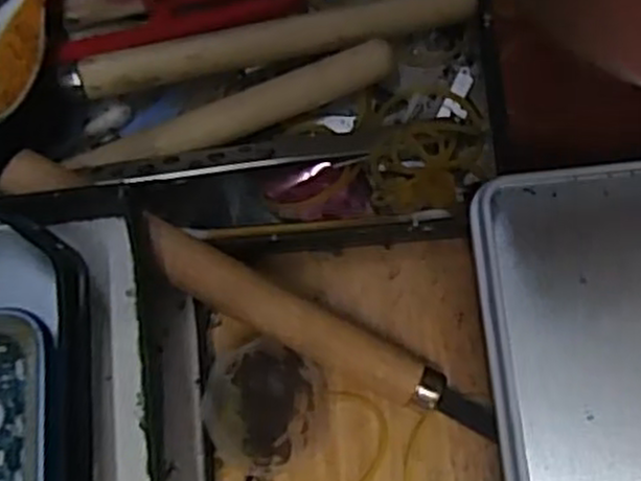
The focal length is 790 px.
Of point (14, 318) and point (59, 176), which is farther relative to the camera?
point (59, 176)

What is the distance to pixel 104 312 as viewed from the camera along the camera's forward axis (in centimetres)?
17.0

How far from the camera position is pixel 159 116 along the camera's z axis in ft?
0.707

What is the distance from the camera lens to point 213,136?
0.661ft

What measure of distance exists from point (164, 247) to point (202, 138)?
0.114 ft

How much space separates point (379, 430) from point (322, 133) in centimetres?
7.6

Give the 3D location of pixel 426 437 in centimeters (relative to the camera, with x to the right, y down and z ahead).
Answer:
(2.5, 4.5, 18.9)

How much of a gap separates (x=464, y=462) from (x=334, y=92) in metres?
0.096

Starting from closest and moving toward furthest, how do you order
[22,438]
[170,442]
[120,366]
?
1. [22,438]
2. [120,366]
3. [170,442]

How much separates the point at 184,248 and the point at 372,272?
0.048 m

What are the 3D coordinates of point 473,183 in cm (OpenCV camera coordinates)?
(4.0, -1.5, 20.0)

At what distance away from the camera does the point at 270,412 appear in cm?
18.5

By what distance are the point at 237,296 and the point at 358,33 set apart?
0.075m

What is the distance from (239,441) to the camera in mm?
181

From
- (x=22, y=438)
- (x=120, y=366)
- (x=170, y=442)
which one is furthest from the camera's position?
(x=170, y=442)

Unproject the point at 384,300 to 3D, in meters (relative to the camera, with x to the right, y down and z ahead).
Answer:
(0.017, 0.015, 0.200)

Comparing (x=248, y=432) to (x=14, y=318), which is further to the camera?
(x=248, y=432)

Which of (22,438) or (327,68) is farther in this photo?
(327,68)

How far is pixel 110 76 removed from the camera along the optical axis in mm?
200

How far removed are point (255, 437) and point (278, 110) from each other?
3.09 inches

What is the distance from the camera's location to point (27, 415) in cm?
14.2

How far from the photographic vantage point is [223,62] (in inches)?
7.95

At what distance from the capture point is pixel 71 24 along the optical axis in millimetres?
220
